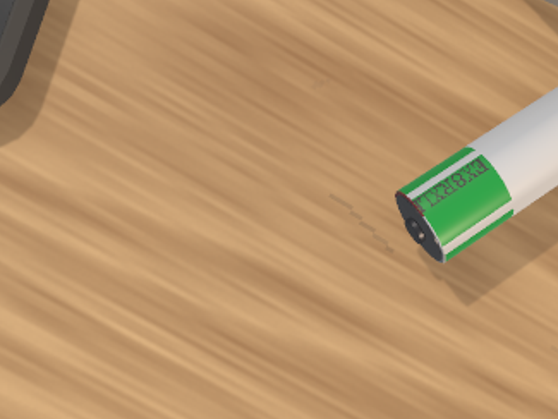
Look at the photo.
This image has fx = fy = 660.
What is the distance between the camera and the battery at pixel [533, 151]?
(A) 269mm (B) 101mm (C) 438mm (D) 165mm
B
Straight-line distance, pixel [119, 28] to pixel [375, 100]?
(A) 22mm (B) 46mm (C) 32mm (D) 65mm
B
what depth is pixel [97, 299] at
(A) 72mm (B) 114mm (C) 180mm (D) 45mm
B
Find the distance between pixel [344, 158] and the camera.
(A) 190mm (B) 116mm
B
